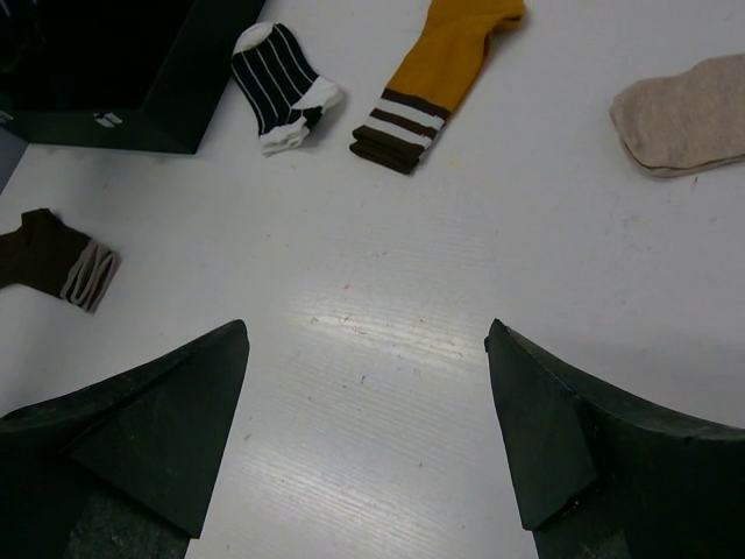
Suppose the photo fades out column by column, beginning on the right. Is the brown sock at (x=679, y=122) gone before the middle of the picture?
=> Yes.
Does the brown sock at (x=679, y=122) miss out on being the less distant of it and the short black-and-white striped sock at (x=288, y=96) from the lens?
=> No.
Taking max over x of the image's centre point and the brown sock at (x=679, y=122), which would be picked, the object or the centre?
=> The object.
